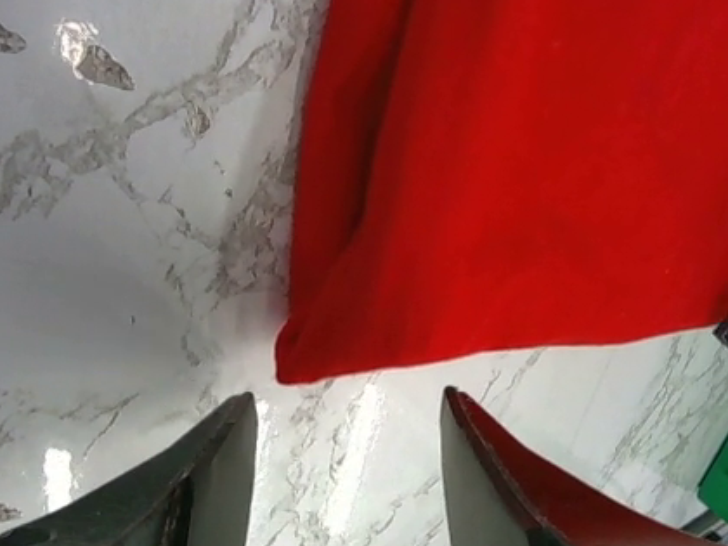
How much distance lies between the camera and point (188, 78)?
0.120m

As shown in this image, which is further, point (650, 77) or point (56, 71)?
point (650, 77)

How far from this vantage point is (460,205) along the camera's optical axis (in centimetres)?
14.3

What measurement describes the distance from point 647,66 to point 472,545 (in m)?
0.123

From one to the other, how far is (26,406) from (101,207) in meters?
0.042

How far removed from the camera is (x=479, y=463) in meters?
0.104

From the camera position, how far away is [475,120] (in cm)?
13.4

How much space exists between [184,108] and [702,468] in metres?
0.488

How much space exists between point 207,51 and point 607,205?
11.6 centimetres

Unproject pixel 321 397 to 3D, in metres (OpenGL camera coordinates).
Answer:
(-0.011, -0.034, -0.180)

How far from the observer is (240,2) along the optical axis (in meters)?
0.120

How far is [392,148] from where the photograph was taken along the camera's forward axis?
0.133 m

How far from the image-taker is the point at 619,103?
0.168 meters

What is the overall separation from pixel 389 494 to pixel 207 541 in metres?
0.136

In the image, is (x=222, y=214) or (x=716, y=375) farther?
(x=716, y=375)

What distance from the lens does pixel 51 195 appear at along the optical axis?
0.372 ft

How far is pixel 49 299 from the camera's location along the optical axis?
0.121m

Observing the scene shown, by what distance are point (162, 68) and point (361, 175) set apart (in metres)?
0.045

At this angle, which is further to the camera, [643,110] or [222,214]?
[643,110]

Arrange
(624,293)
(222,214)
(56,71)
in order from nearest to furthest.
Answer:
1. (56,71)
2. (222,214)
3. (624,293)

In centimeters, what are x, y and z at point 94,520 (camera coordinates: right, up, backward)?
(-3.2, -2.9, -7.8)

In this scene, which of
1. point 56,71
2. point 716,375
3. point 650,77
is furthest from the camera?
point 716,375

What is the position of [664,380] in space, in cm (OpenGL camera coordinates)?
(15.2, -5.5, -34.2)
